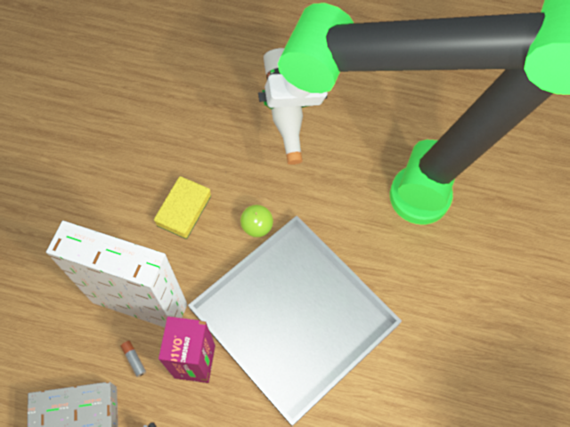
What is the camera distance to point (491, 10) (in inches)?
63.90

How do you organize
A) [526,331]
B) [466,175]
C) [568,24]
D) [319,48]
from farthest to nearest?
1. [466,175]
2. [526,331]
3. [319,48]
4. [568,24]

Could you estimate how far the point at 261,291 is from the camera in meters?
1.312

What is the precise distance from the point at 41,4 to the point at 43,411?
1004 mm

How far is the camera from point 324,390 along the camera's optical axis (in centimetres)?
119.9

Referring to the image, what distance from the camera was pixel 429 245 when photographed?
1.361 meters

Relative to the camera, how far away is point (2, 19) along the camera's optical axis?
1593 mm

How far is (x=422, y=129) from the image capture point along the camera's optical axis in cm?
147.8

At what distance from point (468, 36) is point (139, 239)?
78.2 cm

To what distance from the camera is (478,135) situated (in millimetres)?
1073

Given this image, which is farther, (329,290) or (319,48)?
(329,290)

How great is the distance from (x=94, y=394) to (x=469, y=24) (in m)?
0.888

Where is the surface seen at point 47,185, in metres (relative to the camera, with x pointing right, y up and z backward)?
(-0.516, 0.061, -1.408)

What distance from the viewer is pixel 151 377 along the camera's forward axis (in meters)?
1.242

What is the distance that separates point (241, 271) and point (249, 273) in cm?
1.7

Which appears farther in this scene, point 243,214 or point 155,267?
point 243,214

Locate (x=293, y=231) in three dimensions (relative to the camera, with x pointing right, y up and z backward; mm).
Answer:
(18, -39, -1367)
